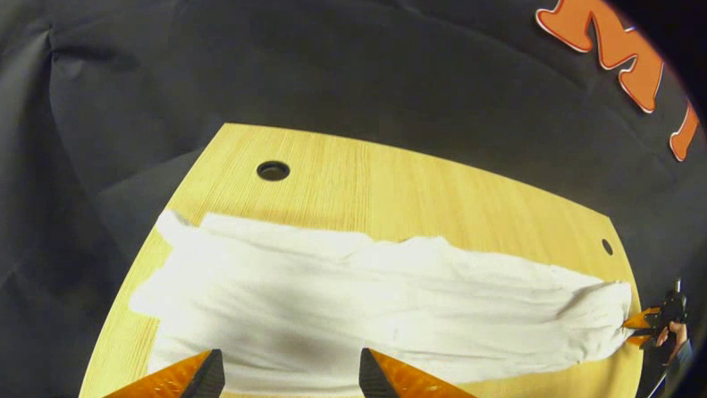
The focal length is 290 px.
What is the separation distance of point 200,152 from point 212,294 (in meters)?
0.42

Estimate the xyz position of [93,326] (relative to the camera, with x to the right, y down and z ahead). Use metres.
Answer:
(-0.697, 0.382, 0.459)

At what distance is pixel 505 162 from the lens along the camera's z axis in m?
0.60

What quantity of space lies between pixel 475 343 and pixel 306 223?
1.012 ft

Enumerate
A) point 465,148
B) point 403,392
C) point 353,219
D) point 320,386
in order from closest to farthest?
point 403,392 < point 320,386 < point 353,219 < point 465,148

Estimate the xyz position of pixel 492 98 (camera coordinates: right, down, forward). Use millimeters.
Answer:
(281, -226, 484)

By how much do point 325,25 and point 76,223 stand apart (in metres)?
0.66

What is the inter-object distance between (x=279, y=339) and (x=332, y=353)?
6.2cm

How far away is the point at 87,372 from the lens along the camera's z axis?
15.9 cm

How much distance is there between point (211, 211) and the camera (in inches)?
15.57

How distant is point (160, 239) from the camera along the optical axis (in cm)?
33.7

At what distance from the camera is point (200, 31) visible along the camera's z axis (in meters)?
0.36

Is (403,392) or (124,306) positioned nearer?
(403,392)

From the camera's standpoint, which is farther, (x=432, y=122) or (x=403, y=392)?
(x=432, y=122)

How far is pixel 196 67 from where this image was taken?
420mm

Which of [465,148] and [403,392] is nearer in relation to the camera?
[403,392]

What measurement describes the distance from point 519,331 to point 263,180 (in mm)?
498

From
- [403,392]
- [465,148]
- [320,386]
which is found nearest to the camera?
[403,392]

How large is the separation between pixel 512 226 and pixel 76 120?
2.811 ft

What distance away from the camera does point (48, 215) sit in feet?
1.03

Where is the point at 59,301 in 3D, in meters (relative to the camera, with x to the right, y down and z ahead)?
(-0.664, 0.248, 0.348)

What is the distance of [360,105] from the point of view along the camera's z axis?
1.725 feet

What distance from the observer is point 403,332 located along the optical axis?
1.003 feet
